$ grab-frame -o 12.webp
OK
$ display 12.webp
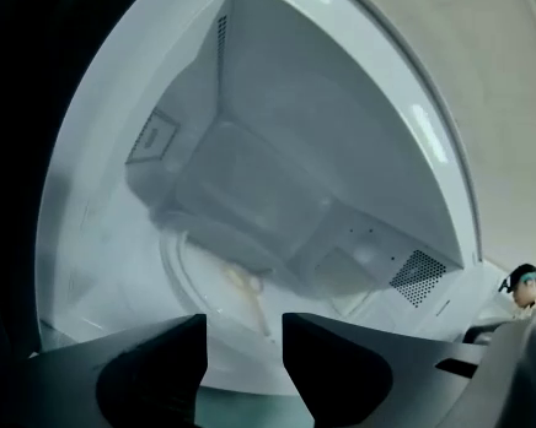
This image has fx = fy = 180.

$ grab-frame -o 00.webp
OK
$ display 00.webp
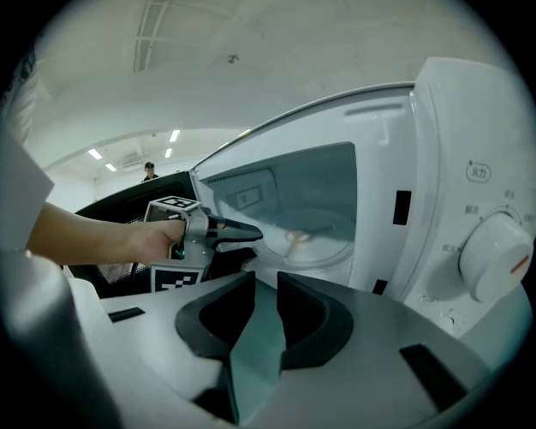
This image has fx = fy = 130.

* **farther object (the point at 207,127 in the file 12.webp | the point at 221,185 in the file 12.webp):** point at 221,185 in the file 12.webp
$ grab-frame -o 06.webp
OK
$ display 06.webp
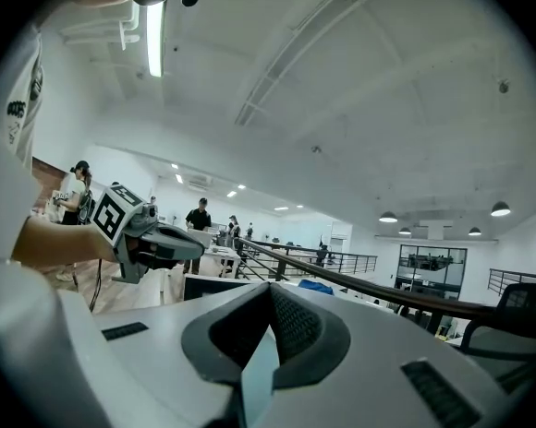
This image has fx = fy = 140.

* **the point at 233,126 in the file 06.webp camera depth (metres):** 2.780
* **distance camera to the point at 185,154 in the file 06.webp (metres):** 2.536
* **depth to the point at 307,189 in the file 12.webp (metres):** 0.352
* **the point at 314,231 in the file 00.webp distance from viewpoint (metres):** 0.288
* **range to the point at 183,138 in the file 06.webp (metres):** 2.476
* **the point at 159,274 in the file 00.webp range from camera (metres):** 0.108
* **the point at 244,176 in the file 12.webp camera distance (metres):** 0.317
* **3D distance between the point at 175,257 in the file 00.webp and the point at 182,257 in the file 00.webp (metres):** 0.009
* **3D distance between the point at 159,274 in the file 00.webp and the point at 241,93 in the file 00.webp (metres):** 3.557
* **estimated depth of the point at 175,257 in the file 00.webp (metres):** 0.133
